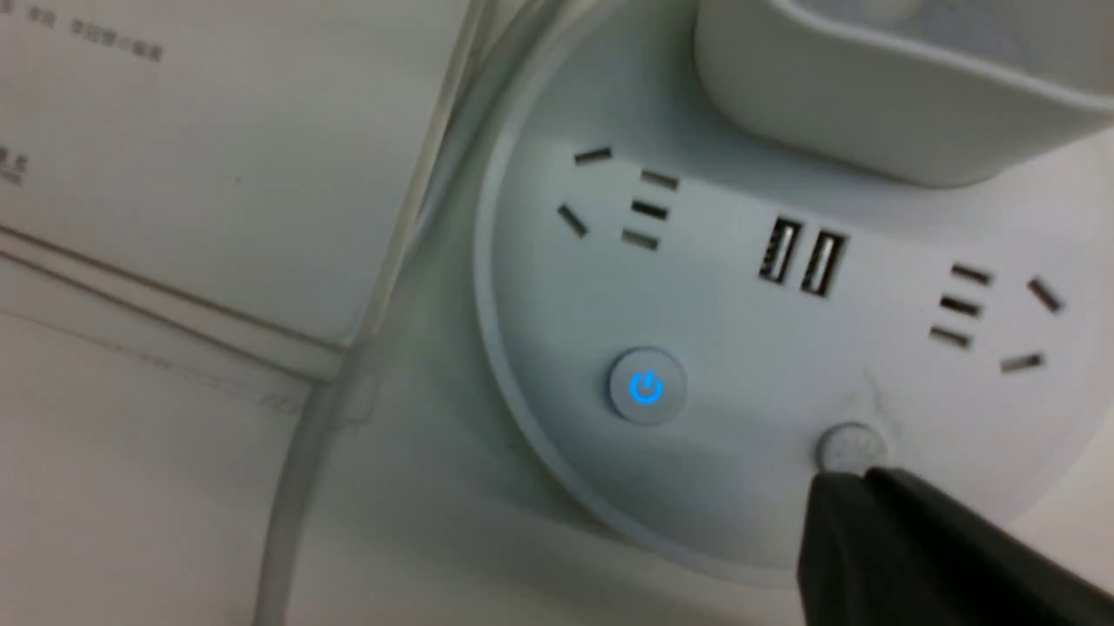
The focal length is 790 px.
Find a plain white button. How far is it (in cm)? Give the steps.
Position in the image: (850, 447)
Edges: (816, 448), (888, 448)
Size in pixels = 888 − 816 = 72 px
Real size ≈ 1.4 cm
Distance = focal length × real size / size in pixels = 790 × 1.4 / 72 = 15.4 cm
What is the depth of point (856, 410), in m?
0.156
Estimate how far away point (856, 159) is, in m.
0.151
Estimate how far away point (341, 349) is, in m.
0.156
